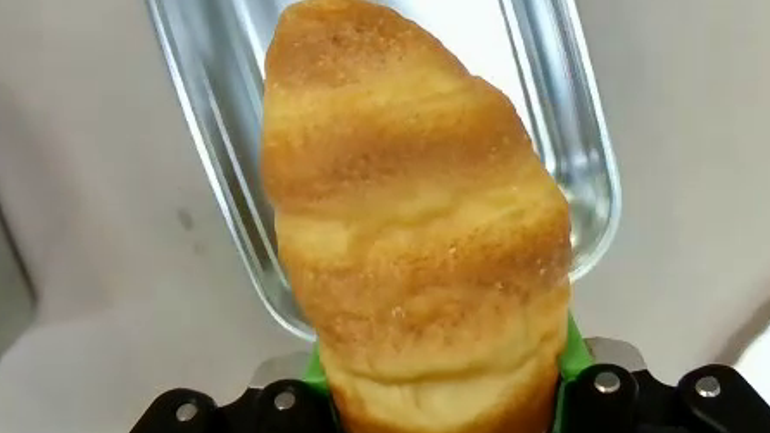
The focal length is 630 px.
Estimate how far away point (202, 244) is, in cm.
26.5
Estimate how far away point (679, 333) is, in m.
0.274
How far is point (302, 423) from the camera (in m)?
0.097
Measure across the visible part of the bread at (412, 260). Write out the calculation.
True span: about 5.1 cm
Edge pixels: (299, 304), (565, 201)
Span in the image = sqrt((565 - 299)^2 + (304 - 201)^2) = 285 px
